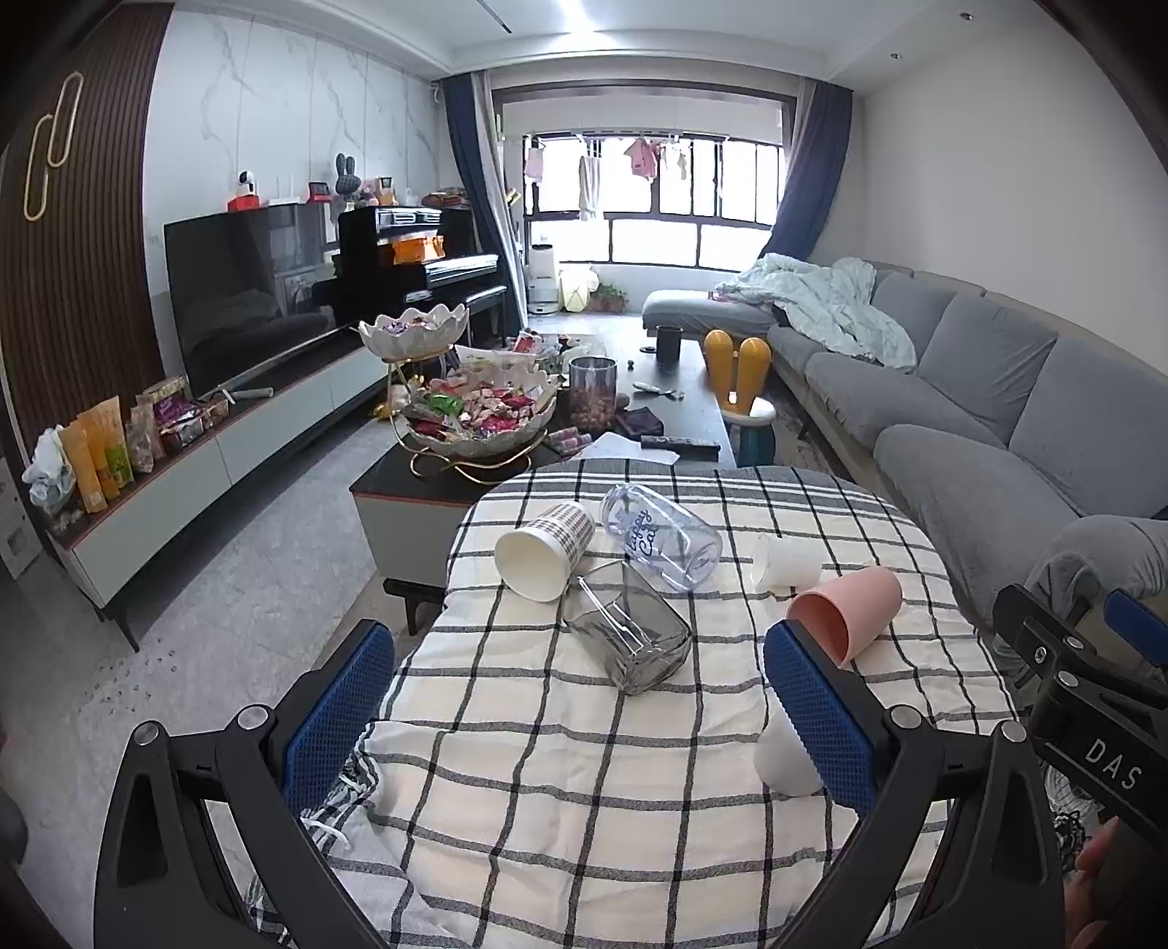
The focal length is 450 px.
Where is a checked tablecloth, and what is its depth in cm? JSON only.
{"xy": [585, 767], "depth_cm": 26.9}
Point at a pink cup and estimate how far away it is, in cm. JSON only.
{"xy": [847, 612], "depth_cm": 29.4}
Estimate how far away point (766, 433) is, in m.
1.552
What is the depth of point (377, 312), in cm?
216.4
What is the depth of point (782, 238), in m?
2.670
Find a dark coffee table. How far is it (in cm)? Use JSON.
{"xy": [379, 476], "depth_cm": 78.0}
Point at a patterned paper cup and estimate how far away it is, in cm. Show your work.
Location: (544, 550)
Edge pixels: (511, 530), (578, 563)
Size in pixels = sqrt((578 - 511)^2 + (563 - 530)^2) = 75 px
True size: about 6.5 cm
Depth = focal length * true size / size in pixels = 450 * 6.5 / 75 = 39.0 cm
